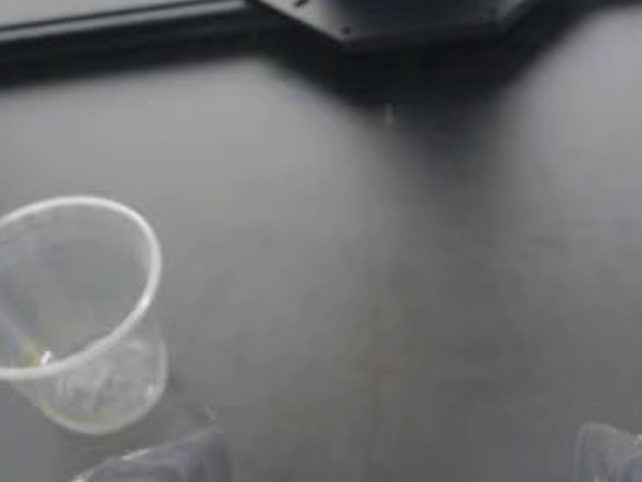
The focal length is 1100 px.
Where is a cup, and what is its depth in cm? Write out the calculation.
Pixel: (45, 298)
Edge pixels: (49, 200), (49, 417)
Apparent size = 417 - 200 = 217 px
Actual size ≈ 9.3 cm
Depth = focal length · actual size / apparent size = 1100 · 9.3 / 217 = 47.1 cm
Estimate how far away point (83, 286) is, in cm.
50.6
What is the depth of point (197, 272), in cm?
53.3
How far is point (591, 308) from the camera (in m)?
0.491
